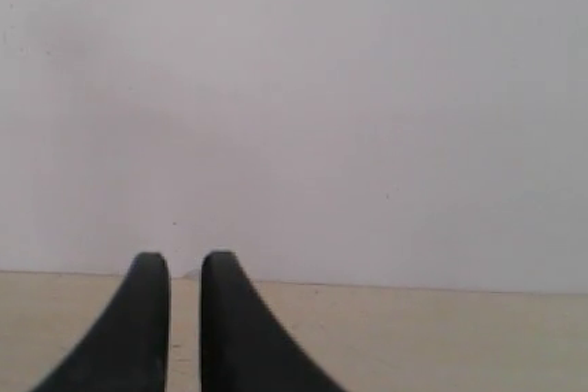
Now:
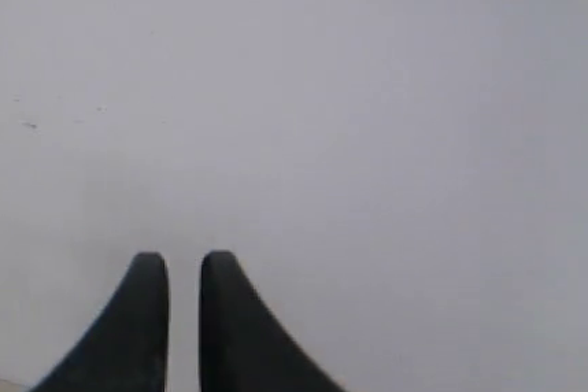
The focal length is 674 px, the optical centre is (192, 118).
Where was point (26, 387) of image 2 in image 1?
[3, 267]
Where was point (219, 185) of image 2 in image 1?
[147, 33]
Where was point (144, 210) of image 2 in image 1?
[75, 74]
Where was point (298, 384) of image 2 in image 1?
on the gripper
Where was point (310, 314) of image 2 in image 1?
[263, 142]
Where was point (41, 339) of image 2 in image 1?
[5, 221]
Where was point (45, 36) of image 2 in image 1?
out of view
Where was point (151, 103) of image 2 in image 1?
out of view
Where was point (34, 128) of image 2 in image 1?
out of view
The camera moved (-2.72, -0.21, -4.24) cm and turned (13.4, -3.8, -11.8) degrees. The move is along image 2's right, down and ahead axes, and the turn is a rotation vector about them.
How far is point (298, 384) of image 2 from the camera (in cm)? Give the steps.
Same point in image 1: it moves with the camera, so can't triangulate
Depth by eye ~ 7.8 cm
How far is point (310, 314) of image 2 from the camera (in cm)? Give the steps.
Same point in image 1: (263, 142)
Lens distortion: small
Without the rotation = (263, 142) rotated by (-13.4, 3.8, 11.8) degrees = (289, 324)
Disparity in x = 289 - 310 = -21 px
Pixels from centre = 289 - 192 = 97 px
Depth = (focal length * move right - pixels from centre * move ahead) / disparity = (674 * (-2.72) - 97 * (-4.24)) / (-21) = (-1833.28 - (-411.28)) / (-21) = -1422 / (-21) = 67.7 cm
